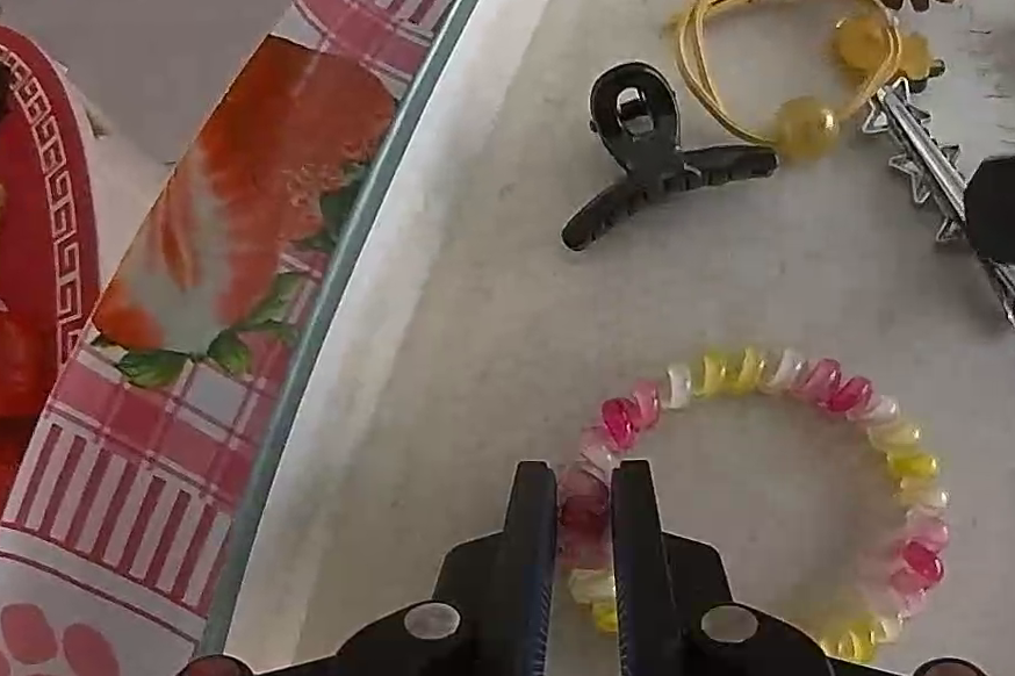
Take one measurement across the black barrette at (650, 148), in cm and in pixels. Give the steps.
Real size ~ 2.7 cm
Edges: (618, 66), (669, 196)
Apparent size = sqrt((669 - 618)**2 + (196 - 66)**2) = 140 px
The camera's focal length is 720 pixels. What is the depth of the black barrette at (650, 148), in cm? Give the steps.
Depth = focal length * real size / apparent size = 720 * 2.7 / 140 = 13.9 cm
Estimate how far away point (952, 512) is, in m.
0.125
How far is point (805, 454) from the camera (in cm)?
12.9
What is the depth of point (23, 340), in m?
0.348
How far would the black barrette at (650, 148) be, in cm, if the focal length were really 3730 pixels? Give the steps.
Depth = focal length * real size / apparent size = 3730 * 2.7 / 140 = 71.9 cm
